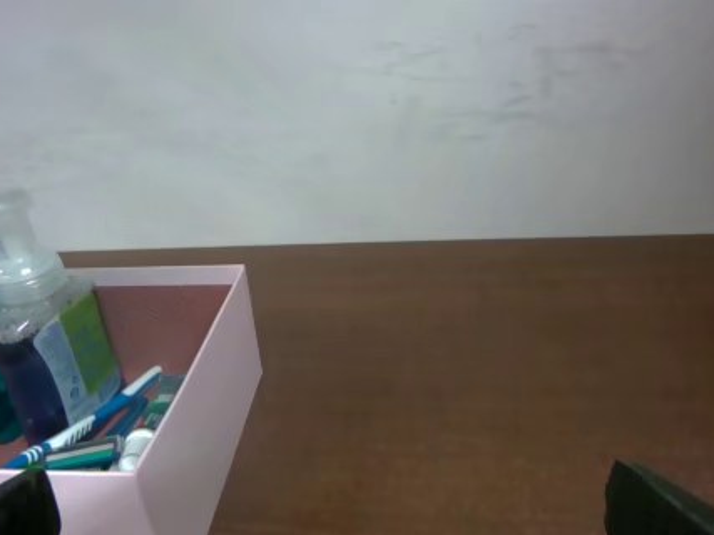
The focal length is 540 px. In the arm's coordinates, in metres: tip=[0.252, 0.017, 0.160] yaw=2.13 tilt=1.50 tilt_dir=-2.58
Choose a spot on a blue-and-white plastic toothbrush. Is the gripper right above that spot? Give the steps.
Blue-and-white plastic toothbrush: pixel (92, 423)
Where the gripper would land: below the image
Gap right in the image ≈ -0.160 m
Gap up in the image ≈ 0.205 m
Image right, in the arm's axes = (cos(yaw), sin(yaw)) = (cos(2.13), sin(2.13)) = (-0.531, 0.848)
Image up, in the arm's axes = (-sin(yaw), cos(yaw)) = (-0.848, -0.531)
Move = gap right × image right + gap up × image up = -0.160 × (-0.531, 0.848) + 0.205 × (-0.848, -0.531) = (-0.089, -0.245) m
New position = tip + move = (0.252, 0.017) + (-0.089, -0.245) = (0.163, -0.228) m
Distance to move = √((-0.089)² + (-0.245)²) = 0.261 m
Lined up (within 0.02 m)? 0.261 ≥ 0.02, so no
